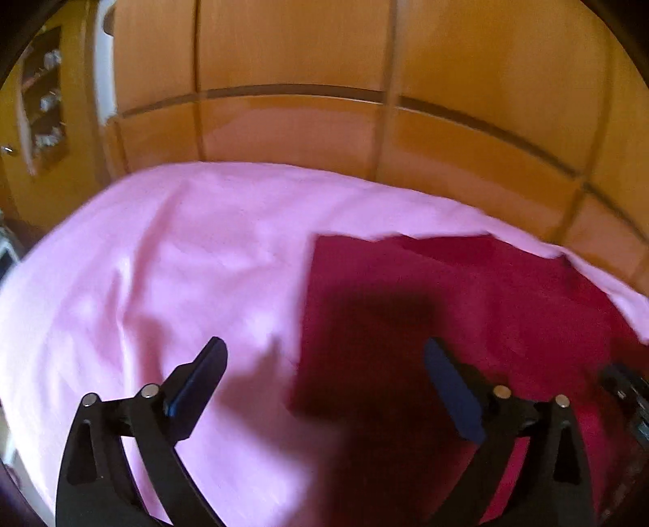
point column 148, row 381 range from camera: 12.2 cm.
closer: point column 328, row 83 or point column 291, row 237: Point column 291, row 237.
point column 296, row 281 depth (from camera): 20.8 cm.
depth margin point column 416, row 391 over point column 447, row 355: 4.5 cm.
